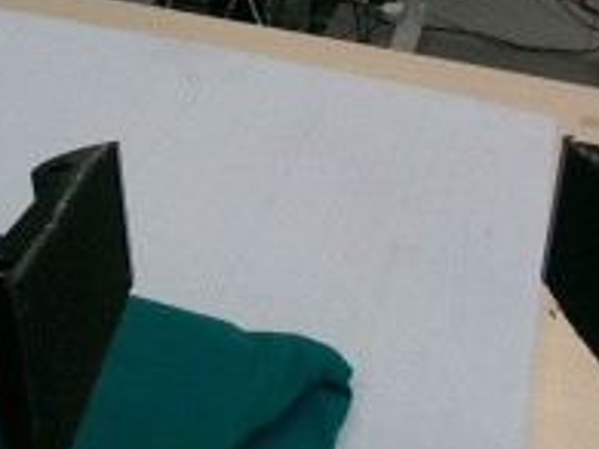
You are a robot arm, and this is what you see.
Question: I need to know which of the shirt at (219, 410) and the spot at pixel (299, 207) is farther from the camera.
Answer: That would be the spot at pixel (299, 207).

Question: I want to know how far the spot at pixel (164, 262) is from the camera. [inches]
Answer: Depth: 11.2 inches.

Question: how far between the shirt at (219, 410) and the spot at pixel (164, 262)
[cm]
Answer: About 8.3 centimeters apart.

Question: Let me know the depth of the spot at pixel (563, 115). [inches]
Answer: It's roughly 16.3 inches from the lens.

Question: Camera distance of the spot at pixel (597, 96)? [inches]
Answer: I'd estimate 17.1 inches.

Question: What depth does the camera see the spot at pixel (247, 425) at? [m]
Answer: About 0.219 meters.

